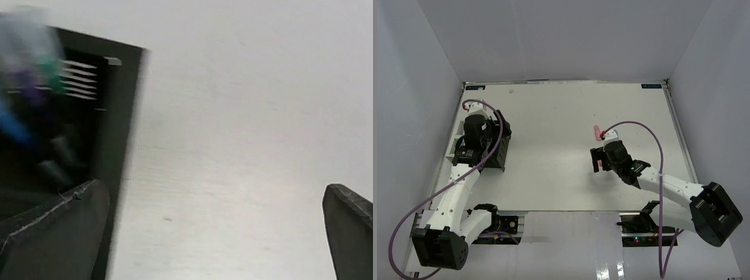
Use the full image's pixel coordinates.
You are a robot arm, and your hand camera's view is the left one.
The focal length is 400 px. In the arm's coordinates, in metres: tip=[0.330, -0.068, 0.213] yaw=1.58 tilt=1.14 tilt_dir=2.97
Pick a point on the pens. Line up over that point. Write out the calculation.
Pens: pixel (7, 117)
Going straight down, the gripper lands at: (134, 215)
Offset right in the picture: about -0.085 m
Offset up in the picture: about 0.045 m
Picture right, in the arm's axes = (cos(yaw), sin(yaw)) = (cos(1.58), sin(1.58)) = (-0.009, 1.000)
Picture up, in the arm's axes = (-sin(yaw), cos(yaw)) = (-1.000, -0.009)
Move = offset right * picture right + offset up * picture up = -0.085 * (-0.009, 1.000) + 0.045 * (-1.000, -0.009) = (-0.044, -0.085) m
New position = tip + move = (0.330, -0.068) + (-0.044, -0.085) = (0.286, -0.153) m
Length of the move = sqrt((-0.044)^2 + (-0.085)^2) = 0.096 m
Lined up already (within 0.02 m)? 0.096 >= 0.02, so no
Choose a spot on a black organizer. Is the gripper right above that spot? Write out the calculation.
Black organizer: pixel (118, 133)
Going straight down, the gripper lands at: (134, 215)
Offset right in the picture: about -0.029 m
Offset up in the picture: about 0.035 m
Picture right, in the arm's axes = (cos(yaw), sin(yaw)) = (cos(1.58), sin(1.58)) = (-0.009, 1.000)
Picture up, in the arm's axes = (-sin(yaw), cos(yaw)) = (-1.000, -0.009)
Move = offset right * picture right + offset up * picture up = -0.029 * (-0.009, 1.000) + 0.035 * (-1.000, -0.009) = (-0.035, -0.029) m
New position = tip + move = (0.330, -0.068) + (-0.035, -0.029) = (0.295, -0.097) m
Length of the move = sqrt((-0.035)^2 + (-0.029)^2) = 0.045 m
Lined up (within 0.02 m)? 0.045 >= 0.02, so no
